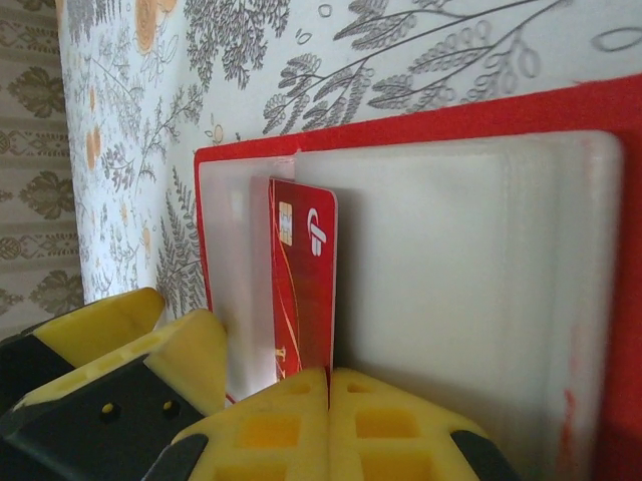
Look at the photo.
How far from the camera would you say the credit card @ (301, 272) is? About 0.103 m.
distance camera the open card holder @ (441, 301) About 0.075 m.
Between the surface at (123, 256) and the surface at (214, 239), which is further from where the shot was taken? The surface at (123, 256).
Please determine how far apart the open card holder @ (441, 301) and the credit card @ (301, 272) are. About 0.040 m.
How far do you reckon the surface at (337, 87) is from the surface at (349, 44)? About 0.011 m.
